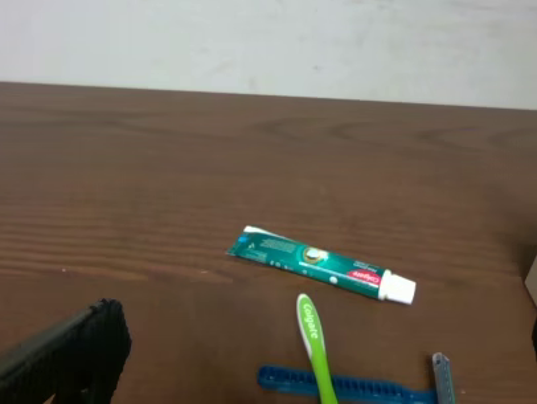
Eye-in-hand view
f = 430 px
<question>If you push the toothpaste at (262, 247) sideways from its left side, as seen from the camera, does it move toward the gripper or away from the gripper?</question>
<answer>toward the gripper</answer>
<question>If the gripper slid straight sideways into the toothpaste, which side of the toothpaste, as the camera sees it, would not take the hit, right or left?</question>
<answer>left</answer>
